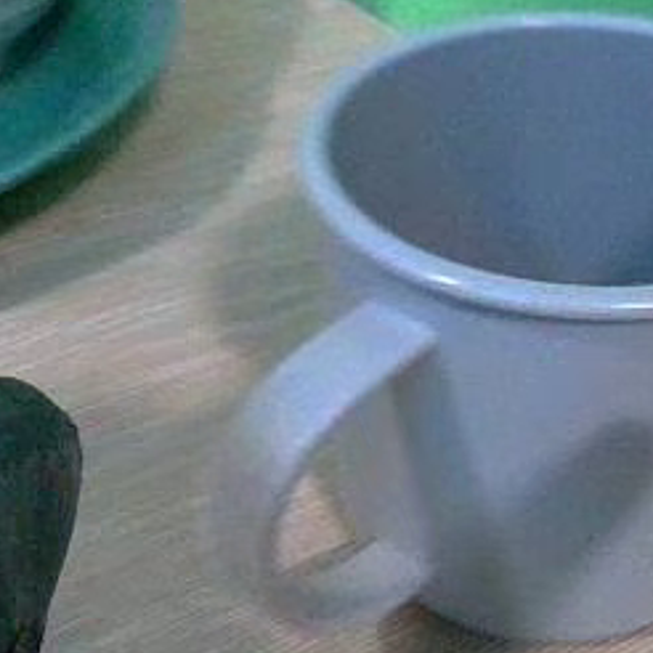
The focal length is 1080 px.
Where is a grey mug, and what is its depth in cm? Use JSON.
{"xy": [580, 311], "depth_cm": 12.5}
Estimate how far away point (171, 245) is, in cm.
25.7
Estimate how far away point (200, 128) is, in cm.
29.5
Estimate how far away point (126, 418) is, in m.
0.21
